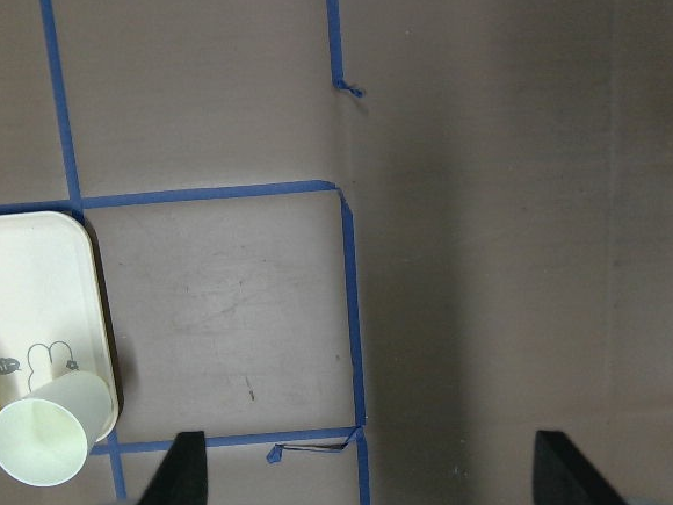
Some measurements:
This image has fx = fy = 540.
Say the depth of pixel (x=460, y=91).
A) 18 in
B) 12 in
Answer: A
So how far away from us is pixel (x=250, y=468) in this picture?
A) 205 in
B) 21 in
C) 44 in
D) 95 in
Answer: B
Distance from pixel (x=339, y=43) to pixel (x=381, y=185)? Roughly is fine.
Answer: 5 in
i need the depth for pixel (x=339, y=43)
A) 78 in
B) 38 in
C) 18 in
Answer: C
